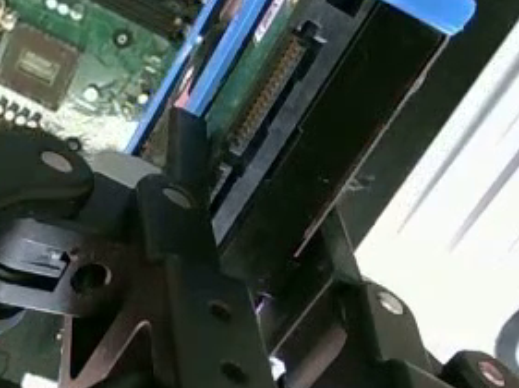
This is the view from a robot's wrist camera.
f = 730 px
From where this photo was taken, how far away is the processor chip @ (37, 65)? Measure in inches.
The depth is 17.1 inches.

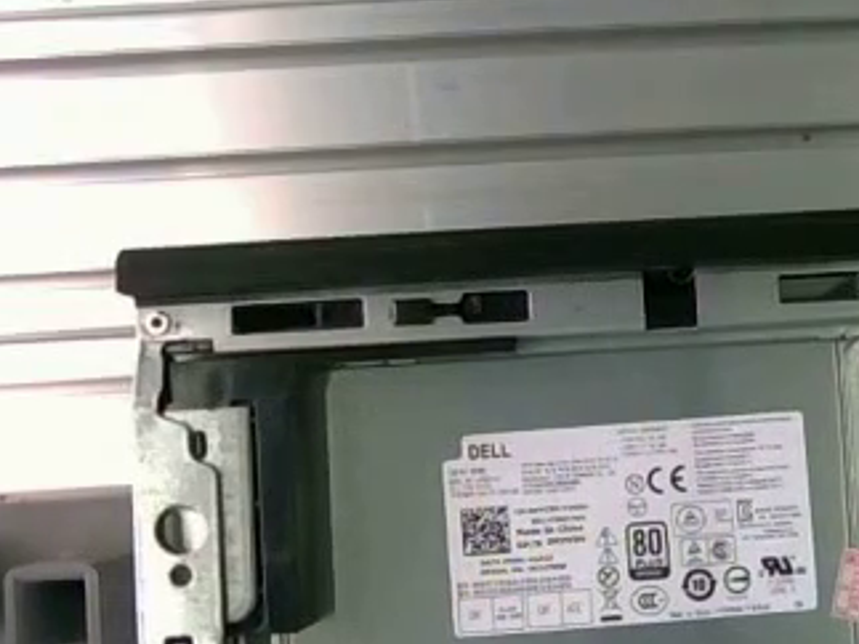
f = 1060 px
From where this photo was taken, how far away is the power supply label @ (647, 520)? Measure in inches.
The depth is 8.8 inches.

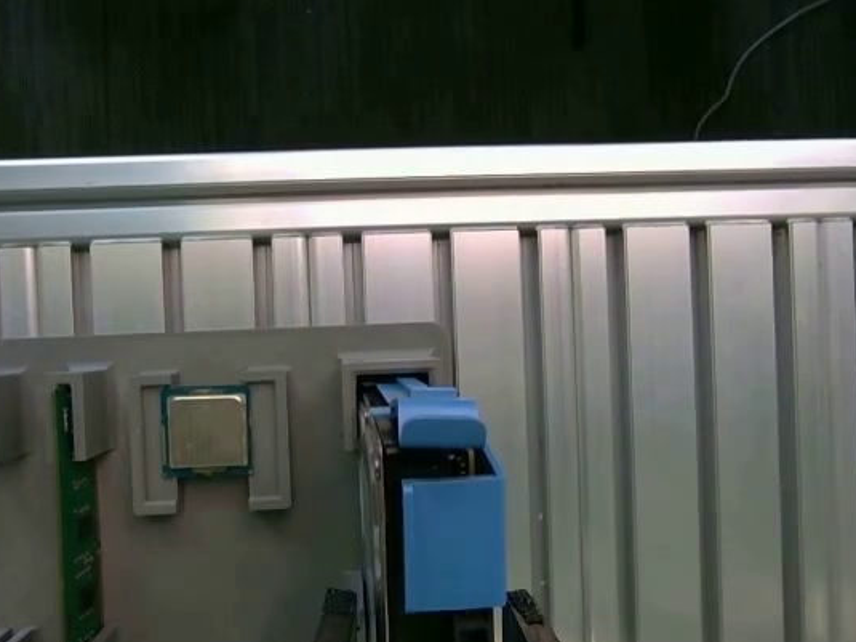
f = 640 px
From where this photo was taken, how far away is the processor chip @ (205, 420)? Measure in inches.
The depth is 10.1 inches.

